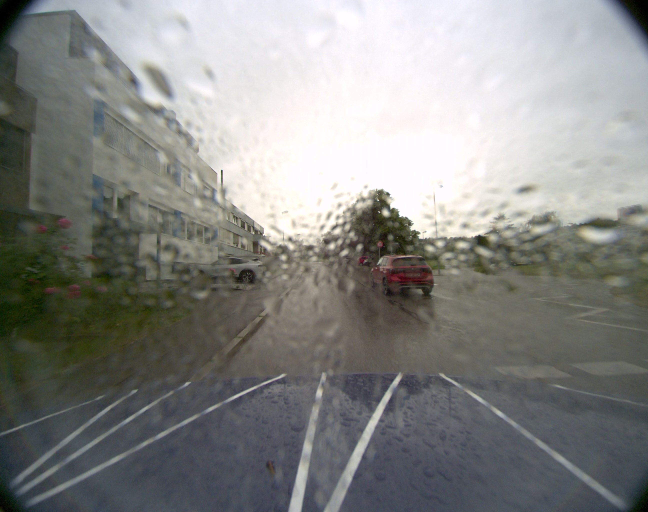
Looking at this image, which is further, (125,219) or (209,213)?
(209,213)

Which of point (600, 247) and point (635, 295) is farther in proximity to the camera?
point (600, 247)

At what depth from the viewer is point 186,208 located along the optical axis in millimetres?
14876

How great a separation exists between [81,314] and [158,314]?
193cm

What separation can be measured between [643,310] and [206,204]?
73.2 ft

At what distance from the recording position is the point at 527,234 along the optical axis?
56.5 m

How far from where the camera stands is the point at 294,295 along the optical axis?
10.5 meters

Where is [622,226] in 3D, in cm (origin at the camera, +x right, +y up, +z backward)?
(1327, 145, -1015)

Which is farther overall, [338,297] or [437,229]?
[437,229]

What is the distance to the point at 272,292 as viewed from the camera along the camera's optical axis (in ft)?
34.9

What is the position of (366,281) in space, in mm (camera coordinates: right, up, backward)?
(2732, -1521, -15187)

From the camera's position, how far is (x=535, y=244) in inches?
2089

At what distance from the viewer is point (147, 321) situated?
5695 mm

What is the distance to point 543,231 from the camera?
52.1 m

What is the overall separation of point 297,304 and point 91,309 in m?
5.31

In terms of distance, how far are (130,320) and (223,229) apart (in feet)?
83.4

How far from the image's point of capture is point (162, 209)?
505 inches

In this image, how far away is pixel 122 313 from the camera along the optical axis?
219 inches

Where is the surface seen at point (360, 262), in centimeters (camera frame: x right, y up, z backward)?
(554, -67, -3585)

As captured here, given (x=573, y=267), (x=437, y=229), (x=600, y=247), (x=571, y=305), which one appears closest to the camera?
(x=571, y=305)

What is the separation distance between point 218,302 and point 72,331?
4259mm

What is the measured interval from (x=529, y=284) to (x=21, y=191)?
2161 cm

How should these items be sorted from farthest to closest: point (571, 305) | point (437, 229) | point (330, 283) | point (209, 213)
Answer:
point (437, 229) → point (209, 213) → point (330, 283) → point (571, 305)
